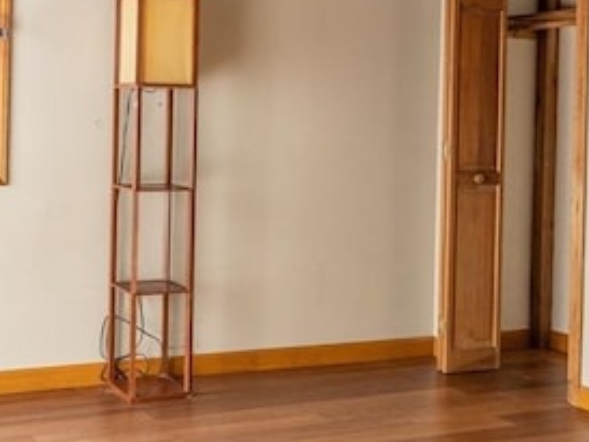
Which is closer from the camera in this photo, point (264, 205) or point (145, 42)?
point (145, 42)

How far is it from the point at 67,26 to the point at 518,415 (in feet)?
8.10

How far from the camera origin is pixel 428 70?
4.98 metres

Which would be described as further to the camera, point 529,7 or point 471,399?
point 529,7

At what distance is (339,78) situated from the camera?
15.4 ft

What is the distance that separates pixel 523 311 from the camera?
5540 mm

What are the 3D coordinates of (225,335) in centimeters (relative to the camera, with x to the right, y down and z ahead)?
(-32, 52, 451)

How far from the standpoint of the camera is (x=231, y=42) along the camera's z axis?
4.37m

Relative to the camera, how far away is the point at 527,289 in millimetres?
5535

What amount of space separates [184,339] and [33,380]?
687mm

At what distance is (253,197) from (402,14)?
124 cm

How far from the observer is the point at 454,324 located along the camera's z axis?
483 cm

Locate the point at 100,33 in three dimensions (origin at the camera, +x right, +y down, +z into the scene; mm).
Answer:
(-834, -806, 4029)

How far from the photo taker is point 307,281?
4703 millimetres

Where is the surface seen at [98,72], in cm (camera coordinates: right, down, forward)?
(-84, -64, 404)

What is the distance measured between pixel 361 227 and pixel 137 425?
5.43ft

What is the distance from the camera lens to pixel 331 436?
371 cm

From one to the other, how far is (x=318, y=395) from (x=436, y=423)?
1.80 ft

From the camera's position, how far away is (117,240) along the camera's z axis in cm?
418

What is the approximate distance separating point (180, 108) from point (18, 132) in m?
0.76
